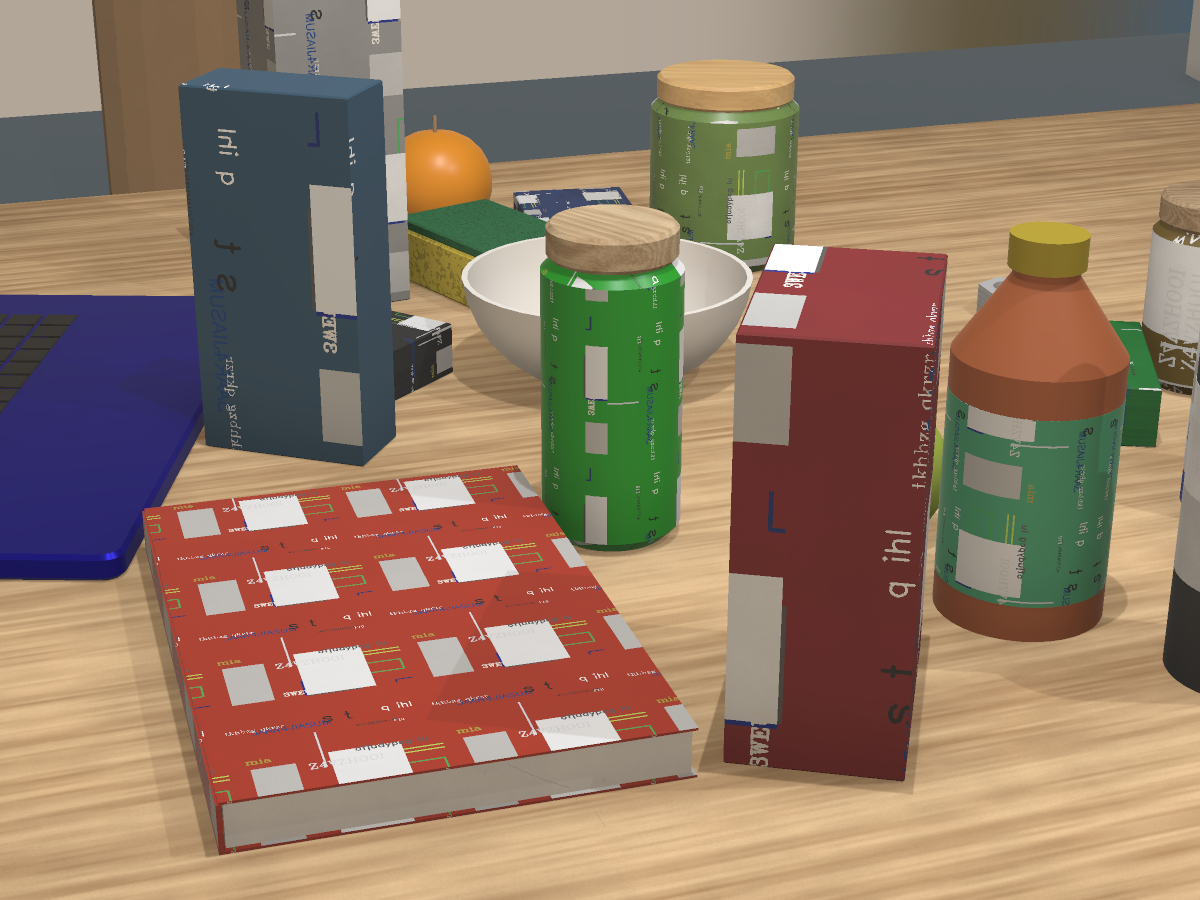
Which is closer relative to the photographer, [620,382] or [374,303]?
[620,382]

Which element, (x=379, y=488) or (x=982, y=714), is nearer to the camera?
(x=982, y=714)

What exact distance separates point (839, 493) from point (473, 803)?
6.32 inches

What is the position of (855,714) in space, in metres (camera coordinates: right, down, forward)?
(0.087, 0.090, 0.701)

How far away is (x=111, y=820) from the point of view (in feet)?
2.244

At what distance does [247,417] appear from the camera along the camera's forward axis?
3.186ft

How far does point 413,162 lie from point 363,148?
0.358 metres

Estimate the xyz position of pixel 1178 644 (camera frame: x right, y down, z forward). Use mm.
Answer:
(217, 73, 770)

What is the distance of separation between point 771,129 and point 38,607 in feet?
1.834

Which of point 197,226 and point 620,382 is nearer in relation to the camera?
point 620,382

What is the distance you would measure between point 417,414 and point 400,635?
274mm

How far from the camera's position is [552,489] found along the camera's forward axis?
2.869 ft

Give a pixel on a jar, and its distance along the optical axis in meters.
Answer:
(726, 155), 1.203 meters

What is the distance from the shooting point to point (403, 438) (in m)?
0.995

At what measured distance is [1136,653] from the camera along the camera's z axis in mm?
794

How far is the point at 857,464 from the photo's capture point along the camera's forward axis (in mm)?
666

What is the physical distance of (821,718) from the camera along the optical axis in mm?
704

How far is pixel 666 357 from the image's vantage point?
2.781ft
